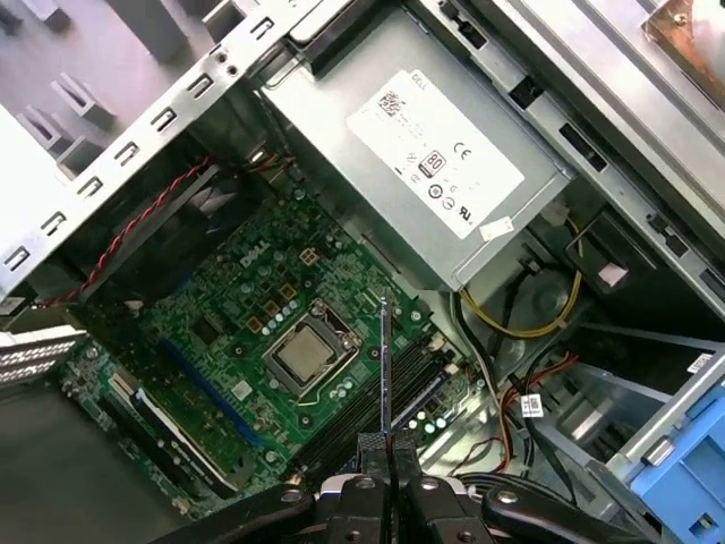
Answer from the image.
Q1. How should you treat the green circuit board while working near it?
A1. Avoid pressing on or scraping its components, and guard against static discharge.

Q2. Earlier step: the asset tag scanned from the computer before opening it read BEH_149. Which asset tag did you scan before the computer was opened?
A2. BEH_149

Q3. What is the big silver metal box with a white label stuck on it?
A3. A computer power supply

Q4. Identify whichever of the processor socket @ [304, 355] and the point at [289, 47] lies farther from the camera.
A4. processor socket @ [304, 355]

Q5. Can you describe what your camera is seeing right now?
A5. I'm looking down into an open desktop computer, with a green circuit board, a metal power supply and bundles of wires, while my black gripper reaches in from the bottom edge.

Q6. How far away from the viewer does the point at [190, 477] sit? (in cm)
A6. 34.5

